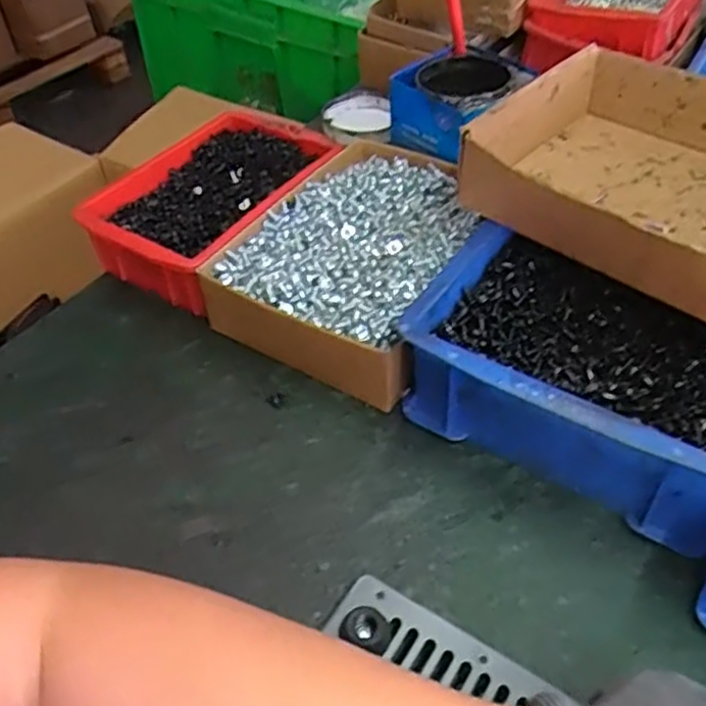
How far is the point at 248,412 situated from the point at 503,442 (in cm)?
16.9

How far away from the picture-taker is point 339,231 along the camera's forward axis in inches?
21.83

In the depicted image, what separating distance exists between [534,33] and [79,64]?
218.0cm

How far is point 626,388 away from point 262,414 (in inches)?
9.10

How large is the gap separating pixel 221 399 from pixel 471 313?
0.587 feet

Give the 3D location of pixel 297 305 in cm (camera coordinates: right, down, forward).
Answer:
(-3.7, -3.2, 47.7)

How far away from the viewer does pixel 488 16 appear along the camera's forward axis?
0.703 m

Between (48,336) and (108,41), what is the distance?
7.357 ft

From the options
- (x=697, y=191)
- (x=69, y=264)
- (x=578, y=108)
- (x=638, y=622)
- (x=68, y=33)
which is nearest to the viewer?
(x=638, y=622)

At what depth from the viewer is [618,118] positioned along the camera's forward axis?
56.6 centimetres

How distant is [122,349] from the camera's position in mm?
535

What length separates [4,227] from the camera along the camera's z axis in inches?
32.52

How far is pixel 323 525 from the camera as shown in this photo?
42.4 cm

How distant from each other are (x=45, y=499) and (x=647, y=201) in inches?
17.37

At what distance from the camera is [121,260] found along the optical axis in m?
0.563

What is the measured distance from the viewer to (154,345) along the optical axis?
53.5 cm

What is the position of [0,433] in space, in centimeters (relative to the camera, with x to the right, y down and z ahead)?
(-23.7, 5.4, 48.3)

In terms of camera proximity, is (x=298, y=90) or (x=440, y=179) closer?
(x=440, y=179)

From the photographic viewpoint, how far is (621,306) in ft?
1.562

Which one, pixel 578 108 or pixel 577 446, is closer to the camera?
pixel 577 446

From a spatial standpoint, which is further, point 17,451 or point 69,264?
point 69,264

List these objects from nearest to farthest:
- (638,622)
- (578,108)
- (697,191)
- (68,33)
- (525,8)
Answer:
(638,622) < (697,191) < (578,108) < (525,8) < (68,33)

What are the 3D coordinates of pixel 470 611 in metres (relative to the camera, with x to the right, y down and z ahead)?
(0.063, 0.139, 0.387)
